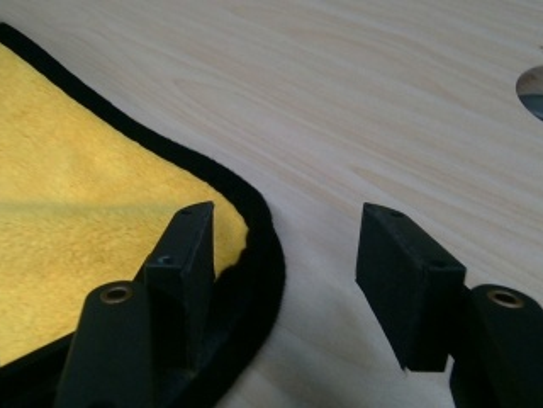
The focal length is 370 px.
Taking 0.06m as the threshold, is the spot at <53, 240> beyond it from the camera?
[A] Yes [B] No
[A] Yes
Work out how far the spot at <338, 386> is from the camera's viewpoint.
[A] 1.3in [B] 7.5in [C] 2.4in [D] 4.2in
[D] 4.2in
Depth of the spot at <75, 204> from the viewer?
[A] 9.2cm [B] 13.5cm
[B] 13.5cm
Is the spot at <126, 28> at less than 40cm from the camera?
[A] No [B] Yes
[B] Yes
